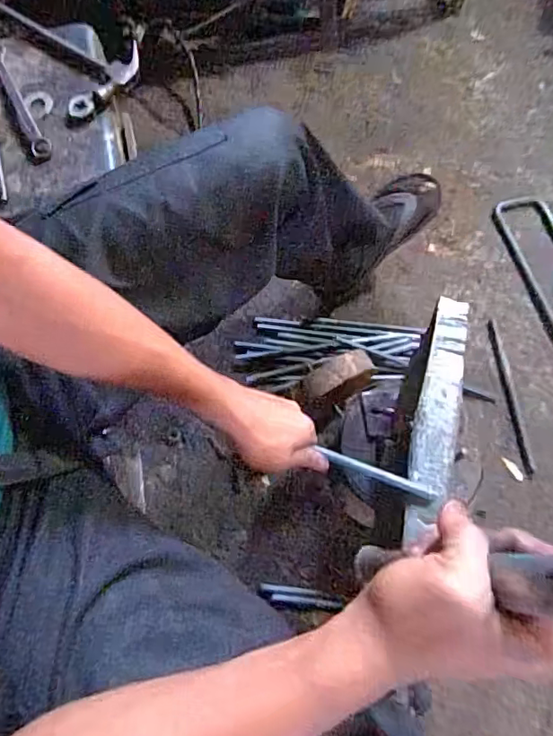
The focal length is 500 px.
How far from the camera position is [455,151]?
114.2 cm

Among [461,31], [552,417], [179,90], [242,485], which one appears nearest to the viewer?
[242,485]

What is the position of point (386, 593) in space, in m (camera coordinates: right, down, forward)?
(0.053, 0.117, 0.291)

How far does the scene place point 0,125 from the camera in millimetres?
617

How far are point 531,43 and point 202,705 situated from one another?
1517 millimetres

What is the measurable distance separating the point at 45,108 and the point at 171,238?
0.361m

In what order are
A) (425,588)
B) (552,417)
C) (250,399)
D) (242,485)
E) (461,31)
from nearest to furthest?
(425,588) → (250,399) → (242,485) → (552,417) → (461,31)

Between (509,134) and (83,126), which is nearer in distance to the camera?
(83,126)

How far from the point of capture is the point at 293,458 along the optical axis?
1.679 ft

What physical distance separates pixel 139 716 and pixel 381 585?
15.2cm

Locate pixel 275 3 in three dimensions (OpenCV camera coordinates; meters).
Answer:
(-0.015, -0.902, 1.153)

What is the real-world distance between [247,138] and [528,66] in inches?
43.65

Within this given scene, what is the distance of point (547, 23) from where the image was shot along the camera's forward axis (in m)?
1.259

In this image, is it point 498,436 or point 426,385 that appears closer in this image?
point 426,385

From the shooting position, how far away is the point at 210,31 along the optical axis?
3.737 ft

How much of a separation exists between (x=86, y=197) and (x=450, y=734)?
95.0cm

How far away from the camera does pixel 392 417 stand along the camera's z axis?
0.747m

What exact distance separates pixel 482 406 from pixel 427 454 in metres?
0.470

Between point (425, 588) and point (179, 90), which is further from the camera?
point (179, 90)

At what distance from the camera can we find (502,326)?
1.040 meters

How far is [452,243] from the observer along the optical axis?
3.552 ft

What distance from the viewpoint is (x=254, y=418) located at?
1.515ft

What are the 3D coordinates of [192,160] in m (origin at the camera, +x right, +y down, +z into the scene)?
(-0.087, -0.206, 0.463)
